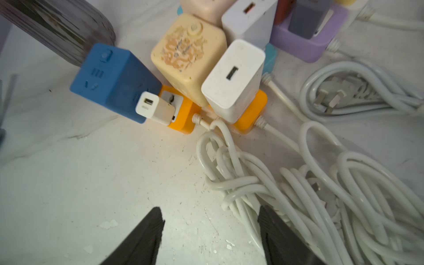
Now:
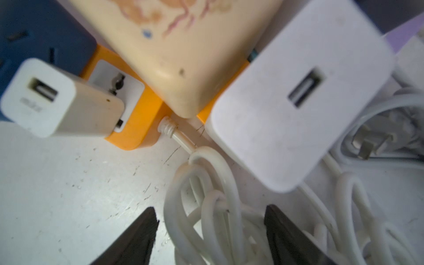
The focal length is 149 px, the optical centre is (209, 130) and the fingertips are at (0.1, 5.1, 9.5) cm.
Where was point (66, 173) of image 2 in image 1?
[149, 155]
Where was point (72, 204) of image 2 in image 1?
[153, 171]
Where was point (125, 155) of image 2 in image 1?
[177, 140]
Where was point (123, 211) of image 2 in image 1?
[178, 173]
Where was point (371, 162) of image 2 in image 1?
[344, 117]
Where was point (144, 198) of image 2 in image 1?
[189, 164]
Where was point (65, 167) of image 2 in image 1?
[148, 151]
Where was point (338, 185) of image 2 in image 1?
[300, 128]
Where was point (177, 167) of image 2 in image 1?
[202, 135]
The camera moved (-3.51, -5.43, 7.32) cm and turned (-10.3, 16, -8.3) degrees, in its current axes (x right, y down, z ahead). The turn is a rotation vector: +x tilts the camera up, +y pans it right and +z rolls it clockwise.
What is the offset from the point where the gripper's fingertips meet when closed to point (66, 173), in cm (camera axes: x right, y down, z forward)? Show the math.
Same point in image 1: (149, 155)
Lens distortion: small
Without the rotation = (149, 155) rotated by (10.3, -16, 8.3) degrees = (92, 116)
Shift in y = 116 - 173 = -57 px
Pixels from centre = 116 - 130 = -14 px
Depth = (focal length × move down - pixels from centre × move ahead) / shift = (149 × (-5.43) - (-14) × 7.32) / (-57) = (-809.07 - (-102.48)) / (-57) = -706.59 / (-57) = 12.4 cm
Right of the camera ≈ -12.0 cm
Down from the camera ≈ 3.4 cm
Offset = (right, down, depth) - fingertips = (-12.0, 3.4, 12.4) - (0.1, 5.1, 9.5) = (-12.1, -1.7, 2.9) cm
Between the fingers? no
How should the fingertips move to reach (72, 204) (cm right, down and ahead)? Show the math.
Same point in image 1: (153, 171)
Lens distortion: small
Without the rotation = (153, 171) rotated by (10.3, -16, 8.3) degrees = (97, 135)
Shift in y = 135 - 204 = -69 px
Pixels from centre = 135 - 130 = 5 px
Depth = (focal length × move down - pixels from centre × move ahead) / shift = (149 × (-5.43) - 5 × 7.32) / (-69) = (-809.07 - 36.6) / (-69) = -845.67 / (-69) = 12.3 cm
Right of the camera ≈ -11.4 cm
Down from the camera ≈ 5.7 cm
Offset = (right, down, depth) - fingertips = (-11.4, 5.7, 12.3) - (0.1, 5.1, 9.5) = (-11.5, 0.6, 2.8) cm
Between the fingers? no
